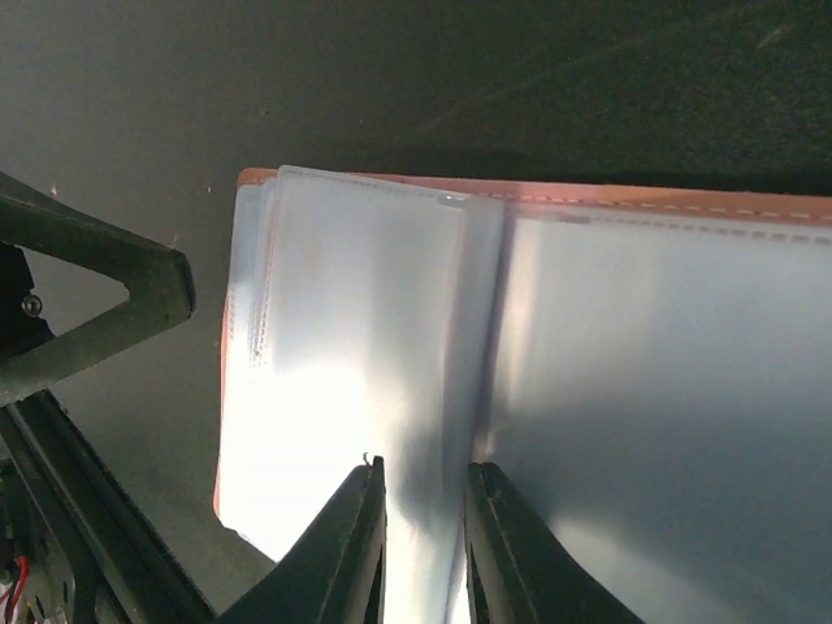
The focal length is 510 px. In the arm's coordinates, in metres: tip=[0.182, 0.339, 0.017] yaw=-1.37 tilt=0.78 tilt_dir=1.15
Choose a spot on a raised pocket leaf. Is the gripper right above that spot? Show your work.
Raised pocket leaf: pixel (429, 363)
Spot straight below the gripper: (425, 490)
Gap right in the image ~ 0.002 m
Gap up in the image ~ 0.024 m
Image right, in the arm's axes = (cos(yaw), sin(yaw)) = (cos(-1.37), sin(-1.37)) = (0.199, -0.980)
Image up, in the arm's axes = (-sin(yaw), cos(yaw)) = (0.980, 0.199)
Move = gap right * image right + gap up * image up = 0.002 * (0.199, -0.980) + 0.024 * (0.980, 0.199) = (0.024, 0.003) m
Target = tip + move = (0.182, 0.339) + (0.024, 0.003) = (0.206, 0.342) m
Distance to move = sqrt(0.024**2 + 0.003**2) = 0.024 m
Lined up (within 0.02 m)? 0.024 >= 0.02, so no
